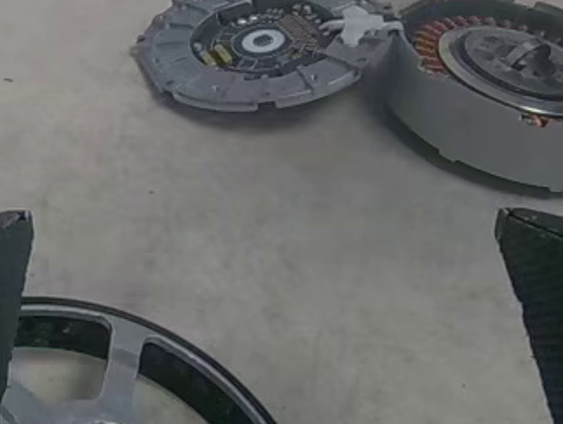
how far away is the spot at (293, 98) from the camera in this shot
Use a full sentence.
Along the camera's viewing axis, the spot at (293, 98) is 8.9 in out.
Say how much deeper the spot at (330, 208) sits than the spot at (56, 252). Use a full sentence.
With the spot at (56, 252) set to zero depth, the spot at (330, 208) sits at 1.3 in.
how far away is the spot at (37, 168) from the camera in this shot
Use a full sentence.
From where the picture was taken, the spot at (37, 168) is about 7.8 in away.
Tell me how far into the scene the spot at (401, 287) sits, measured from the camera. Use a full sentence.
The z-distance from the camera to the spot at (401, 287) is 7.6 in.
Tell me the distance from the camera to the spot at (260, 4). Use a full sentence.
In this image, the depth of the spot at (260, 4) is roughly 10.3 in.
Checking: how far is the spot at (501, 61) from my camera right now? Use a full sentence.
The spot at (501, 61) sits 9.3 in from the camera.
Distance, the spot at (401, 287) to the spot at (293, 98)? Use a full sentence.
Measured in 3D, the distance from the spot at (401, 287) to the spot at (293, 98) is 2.8 in.
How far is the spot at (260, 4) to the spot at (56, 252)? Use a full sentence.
The spot at (56, 252) lies at a distance from the spot at (260, 4) of about 5.3 in.
